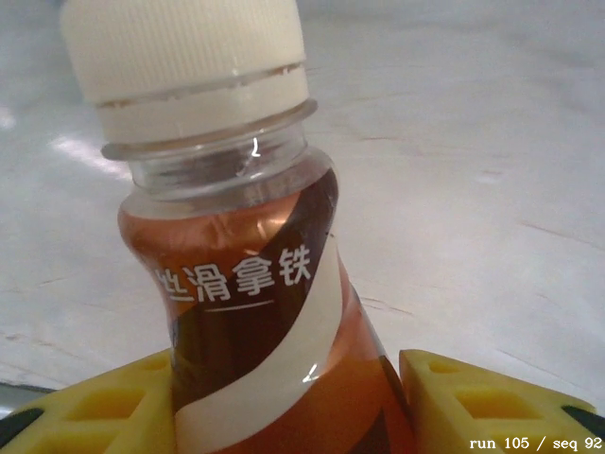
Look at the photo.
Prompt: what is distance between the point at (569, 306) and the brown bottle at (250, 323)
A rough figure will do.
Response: 207 millimetres

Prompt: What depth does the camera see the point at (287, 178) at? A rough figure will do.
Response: 64 millimetres

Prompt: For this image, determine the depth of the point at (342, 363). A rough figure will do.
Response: 68 millimetres

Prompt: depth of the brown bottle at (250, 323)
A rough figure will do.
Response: 63 millimetres

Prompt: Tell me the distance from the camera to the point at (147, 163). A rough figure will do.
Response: 64 millimetres

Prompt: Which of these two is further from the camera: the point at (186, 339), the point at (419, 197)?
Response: The point at (419, 197)

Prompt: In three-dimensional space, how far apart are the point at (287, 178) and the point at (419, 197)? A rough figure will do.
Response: 93 millimetres

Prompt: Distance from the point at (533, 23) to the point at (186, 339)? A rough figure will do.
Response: 140 millimetres

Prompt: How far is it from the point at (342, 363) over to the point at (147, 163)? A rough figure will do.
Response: 50 millimetres

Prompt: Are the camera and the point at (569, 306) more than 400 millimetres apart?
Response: No

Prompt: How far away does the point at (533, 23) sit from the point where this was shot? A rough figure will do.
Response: 119 millimetres

